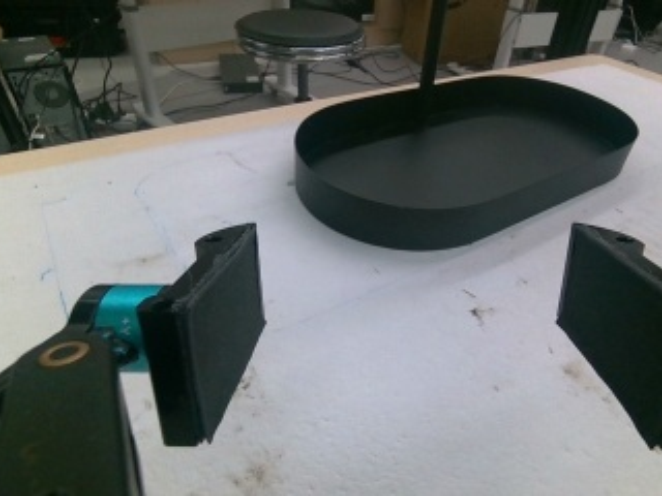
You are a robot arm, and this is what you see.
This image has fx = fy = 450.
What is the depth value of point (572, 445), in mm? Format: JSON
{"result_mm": 167}

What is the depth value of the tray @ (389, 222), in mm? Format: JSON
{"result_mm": 247}

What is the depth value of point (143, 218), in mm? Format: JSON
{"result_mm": 276}

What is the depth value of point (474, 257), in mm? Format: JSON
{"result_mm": 256}

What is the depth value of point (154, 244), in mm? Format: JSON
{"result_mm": 257}

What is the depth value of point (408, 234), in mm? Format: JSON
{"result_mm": 251}

